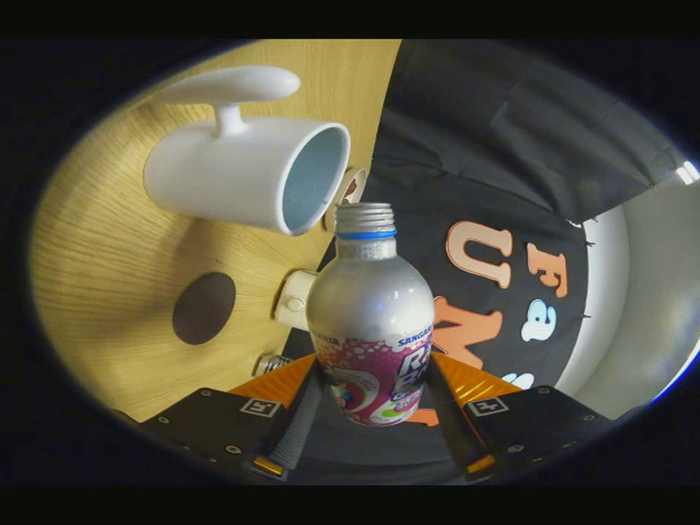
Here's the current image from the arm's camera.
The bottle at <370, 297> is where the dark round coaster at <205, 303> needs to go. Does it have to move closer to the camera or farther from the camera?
closer
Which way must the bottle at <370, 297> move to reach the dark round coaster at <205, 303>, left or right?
left
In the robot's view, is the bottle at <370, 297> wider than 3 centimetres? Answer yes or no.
yes
